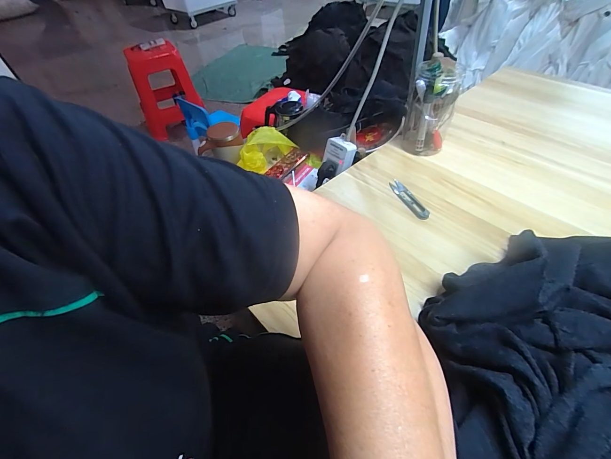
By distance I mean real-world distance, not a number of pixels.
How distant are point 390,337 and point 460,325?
0.186 meters

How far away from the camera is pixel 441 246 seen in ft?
1.472

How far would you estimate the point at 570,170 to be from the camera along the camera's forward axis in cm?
54.6

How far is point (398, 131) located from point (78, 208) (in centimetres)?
65.1

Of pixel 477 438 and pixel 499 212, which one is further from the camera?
pixel 499 212

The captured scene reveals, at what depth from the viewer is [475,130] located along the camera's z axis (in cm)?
64.5

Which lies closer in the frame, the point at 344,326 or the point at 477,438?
the point at 344,326

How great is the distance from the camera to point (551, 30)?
161.6 cm

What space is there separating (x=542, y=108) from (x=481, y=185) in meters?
0.349

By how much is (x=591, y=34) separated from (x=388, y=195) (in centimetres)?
188.4

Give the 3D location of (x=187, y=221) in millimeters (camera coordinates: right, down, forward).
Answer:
(-63, -4, 157)

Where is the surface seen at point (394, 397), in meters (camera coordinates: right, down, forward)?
(0.046, 0.086, 0.151)

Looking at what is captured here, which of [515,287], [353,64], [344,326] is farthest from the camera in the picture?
[353,64]

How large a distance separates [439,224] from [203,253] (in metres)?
0.418

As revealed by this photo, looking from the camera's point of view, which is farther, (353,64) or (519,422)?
(353,64)

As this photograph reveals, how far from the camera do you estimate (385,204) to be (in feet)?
1.689

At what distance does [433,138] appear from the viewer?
604 mm

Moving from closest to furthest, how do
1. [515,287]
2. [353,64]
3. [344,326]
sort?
[344,326] < [515,287] < [353,64]

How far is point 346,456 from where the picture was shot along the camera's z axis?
0.143m

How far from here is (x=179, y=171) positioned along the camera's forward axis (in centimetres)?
15.8

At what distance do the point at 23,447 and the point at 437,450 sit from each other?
18.8 centimetres

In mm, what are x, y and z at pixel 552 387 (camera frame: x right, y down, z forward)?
(214, 137, 254)

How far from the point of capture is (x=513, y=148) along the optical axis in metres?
0.601
